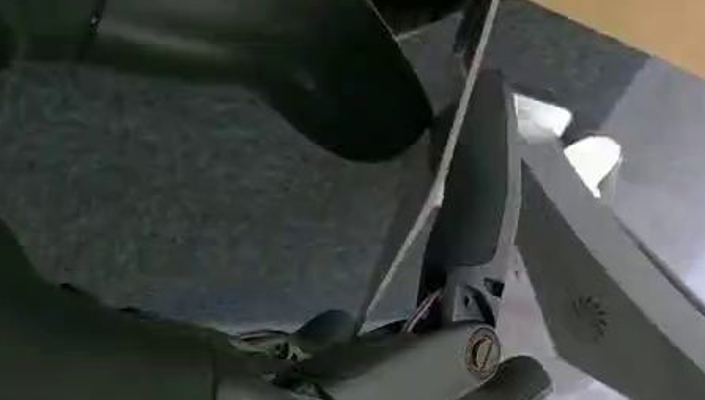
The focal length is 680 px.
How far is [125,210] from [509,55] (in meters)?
0.880

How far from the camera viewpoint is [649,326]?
1165mm

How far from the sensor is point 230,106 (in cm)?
128.0

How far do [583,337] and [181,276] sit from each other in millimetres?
846

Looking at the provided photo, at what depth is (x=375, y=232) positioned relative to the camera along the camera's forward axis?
5.565ft

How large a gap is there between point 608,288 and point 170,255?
883 millimetres

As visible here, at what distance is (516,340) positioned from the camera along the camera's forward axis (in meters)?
2.425

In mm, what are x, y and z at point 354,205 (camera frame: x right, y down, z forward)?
(9, 13, 1600)

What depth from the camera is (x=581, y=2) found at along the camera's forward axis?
0.394 metres

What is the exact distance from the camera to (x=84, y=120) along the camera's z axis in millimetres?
1182

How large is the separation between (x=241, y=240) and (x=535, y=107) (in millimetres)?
753

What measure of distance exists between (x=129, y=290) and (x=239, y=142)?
40.7cm

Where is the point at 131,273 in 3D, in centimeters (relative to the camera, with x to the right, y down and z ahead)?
(-44.5, 14.9, 144.4)

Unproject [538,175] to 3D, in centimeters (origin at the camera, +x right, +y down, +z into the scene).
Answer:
(41.1, -5.4, 146.4)

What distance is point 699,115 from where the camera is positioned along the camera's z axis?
208.2 centimetres

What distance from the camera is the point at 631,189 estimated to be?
217.7cm

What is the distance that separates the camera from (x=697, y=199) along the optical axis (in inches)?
96.35

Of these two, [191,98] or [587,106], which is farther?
[587,106]

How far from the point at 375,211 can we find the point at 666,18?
4.020 feet
